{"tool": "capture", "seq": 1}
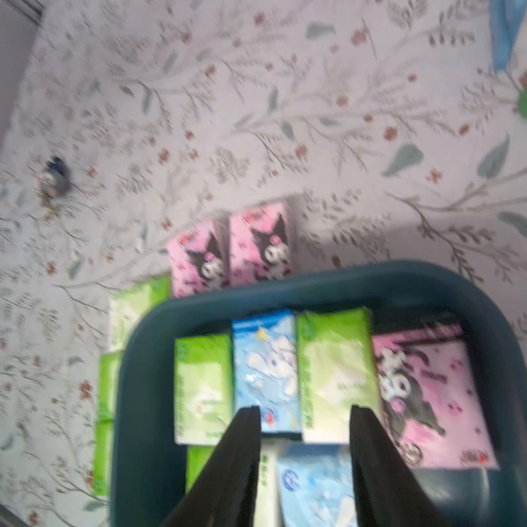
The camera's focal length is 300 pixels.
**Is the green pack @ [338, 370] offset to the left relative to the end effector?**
No.

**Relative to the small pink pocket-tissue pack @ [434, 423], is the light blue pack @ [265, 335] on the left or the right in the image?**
Left.

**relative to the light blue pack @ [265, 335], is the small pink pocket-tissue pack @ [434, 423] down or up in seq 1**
Down.

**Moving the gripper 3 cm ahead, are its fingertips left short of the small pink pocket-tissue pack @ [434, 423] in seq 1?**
Yes.

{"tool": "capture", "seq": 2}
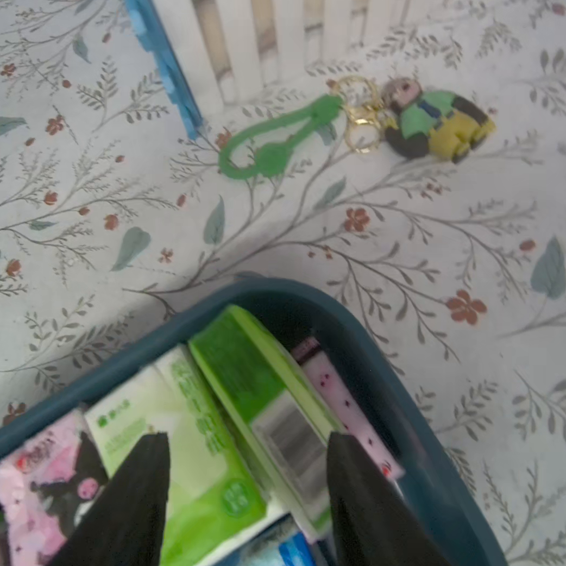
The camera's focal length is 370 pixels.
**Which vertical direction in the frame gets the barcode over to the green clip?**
Up.

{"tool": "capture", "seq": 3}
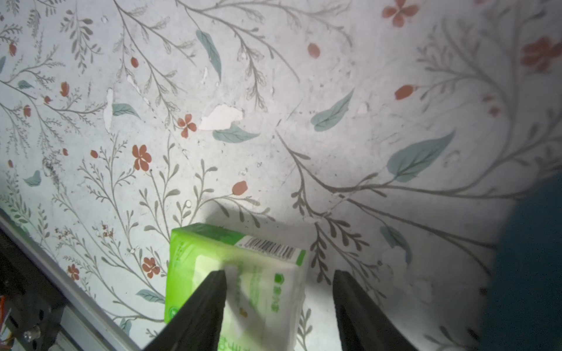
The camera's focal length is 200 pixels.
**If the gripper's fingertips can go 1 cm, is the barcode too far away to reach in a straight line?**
Yes.

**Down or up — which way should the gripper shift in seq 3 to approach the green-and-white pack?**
Up.

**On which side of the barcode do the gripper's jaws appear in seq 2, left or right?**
Left.

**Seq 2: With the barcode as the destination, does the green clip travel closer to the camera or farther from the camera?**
Closer.

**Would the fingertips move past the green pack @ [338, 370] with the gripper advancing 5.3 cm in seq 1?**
No.

